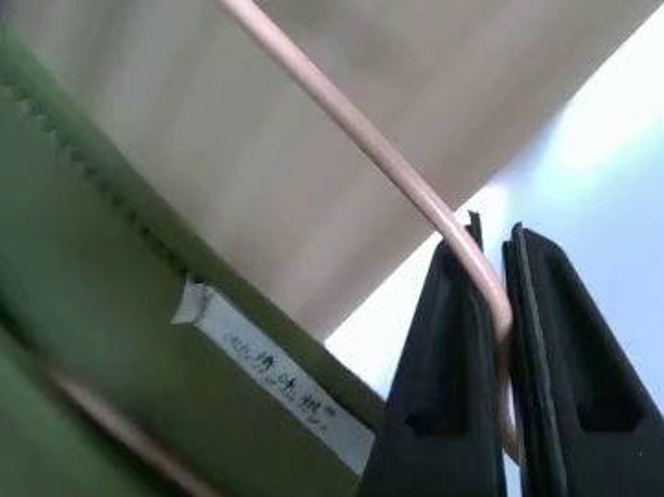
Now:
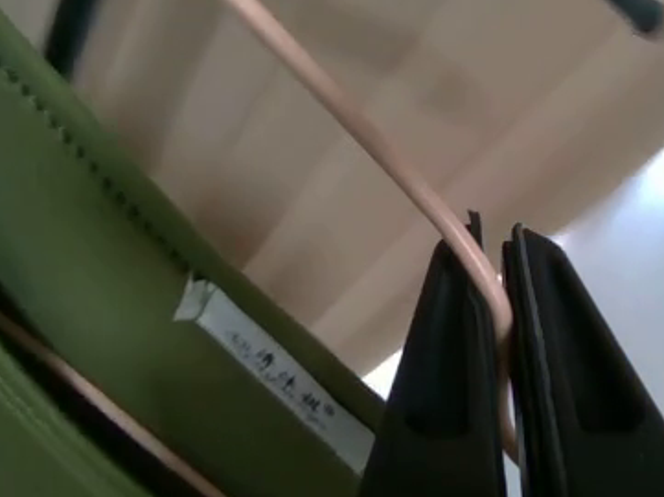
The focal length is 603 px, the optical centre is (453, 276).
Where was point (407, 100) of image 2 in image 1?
[334, 54]
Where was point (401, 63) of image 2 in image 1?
[324, 17]
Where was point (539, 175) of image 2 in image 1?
[470, 126]
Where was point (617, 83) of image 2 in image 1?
[530, 28]
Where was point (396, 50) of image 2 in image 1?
[317, 4]
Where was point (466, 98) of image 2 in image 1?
[390, 50]
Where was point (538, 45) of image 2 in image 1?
out of view
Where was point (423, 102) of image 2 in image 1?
[350, 56]
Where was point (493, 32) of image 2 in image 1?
out of view
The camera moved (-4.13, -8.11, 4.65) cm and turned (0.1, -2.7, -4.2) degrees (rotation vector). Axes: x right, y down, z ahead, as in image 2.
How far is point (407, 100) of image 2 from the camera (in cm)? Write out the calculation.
In image 1: (334, 54)
Lens distortion: small
Corrected for the turn = (334, 54) rotated by (-0.1, 2.7, 4.2) degrees = (380, 50)
Disparity in y = 50 - 100 = -50 px
Pixels from centre = 50 - 276 = -226 px
Depth = (focal length * move down - pixels from centre * move ahead) / disparity = (603 * (-8.11) - (-226) * 4.65) / (-50) = (-4890.33 - (-1050.9)) / (-50) = -3839.43 / (-50) = 76.8 cm
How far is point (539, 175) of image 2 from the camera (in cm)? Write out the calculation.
In image 1: (470, 126)
Lens distortion: small
Corrected for the turn = (470, 126) rotated by (-0.1, 2.7, 4.2) degrees = (509, 129)
Disparity in y = 129 - 175 = -46 px
Pixels from centre = 129 - 276 = -147 px
Depth = (focal length * move down - pixels from centre * move ahead) / disparity = (603 * (-8.11) - (-147) * 4.65) / (-46) = (-4890.33 - (-683.55)) / (-46) = -4206.78 / (-46) = 91.5 cm
